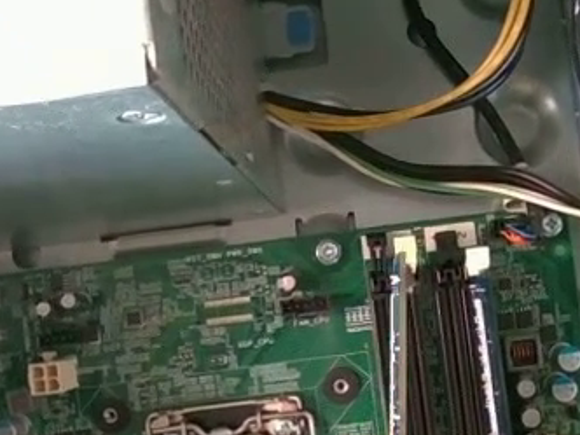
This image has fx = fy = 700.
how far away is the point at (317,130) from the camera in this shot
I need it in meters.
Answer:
0.219
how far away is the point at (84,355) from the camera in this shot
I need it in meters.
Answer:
0.229
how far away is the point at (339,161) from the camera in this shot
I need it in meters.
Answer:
0.239
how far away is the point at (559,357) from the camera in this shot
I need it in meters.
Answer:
0.207
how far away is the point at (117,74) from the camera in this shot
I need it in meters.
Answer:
0.087
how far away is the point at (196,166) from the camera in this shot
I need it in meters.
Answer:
0.141
